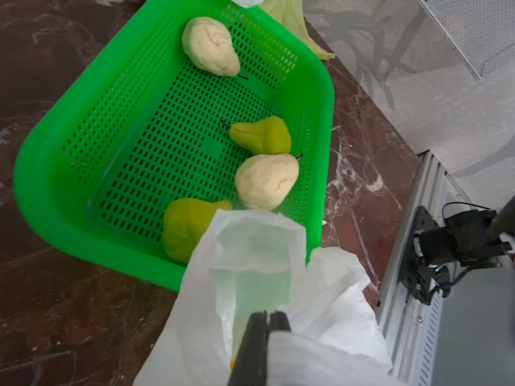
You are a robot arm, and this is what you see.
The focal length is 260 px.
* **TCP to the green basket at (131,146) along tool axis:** 23cm.
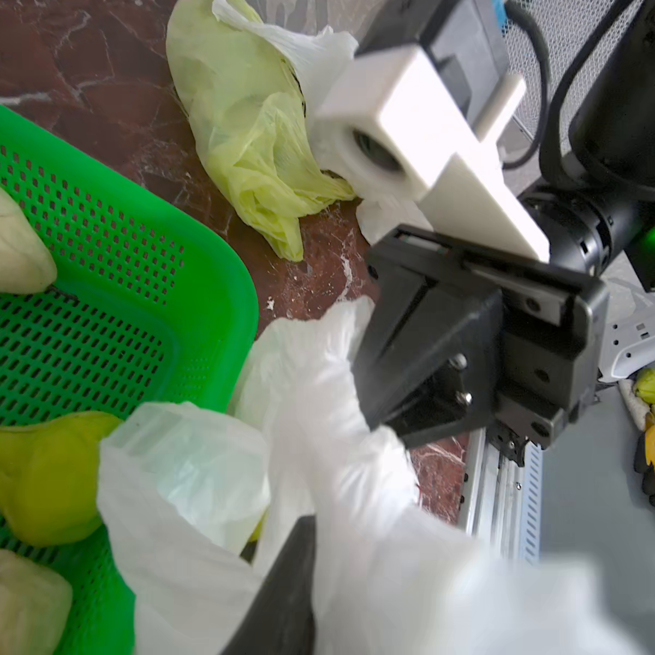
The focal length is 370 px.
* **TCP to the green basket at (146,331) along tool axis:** 22cm.
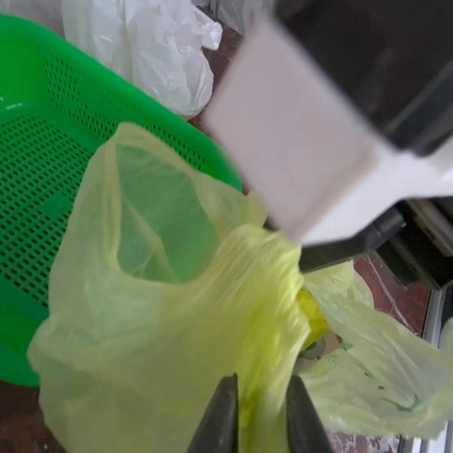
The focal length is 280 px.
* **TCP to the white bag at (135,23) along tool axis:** 33cm.
